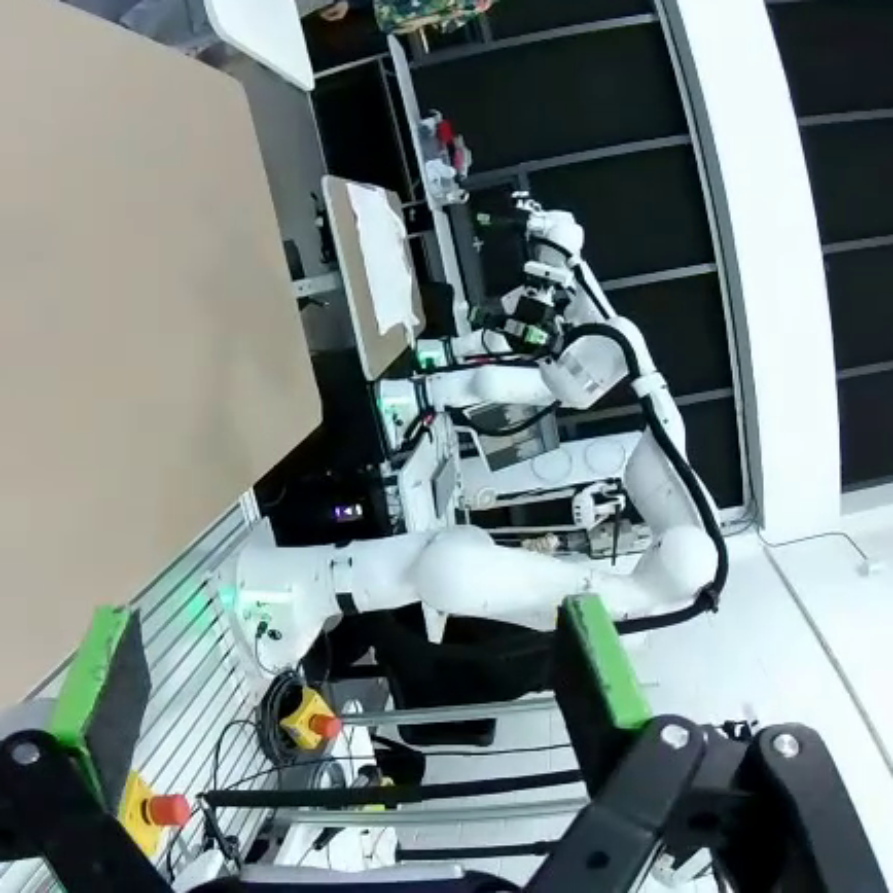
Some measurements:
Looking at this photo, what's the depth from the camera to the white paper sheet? ~95.7 in.
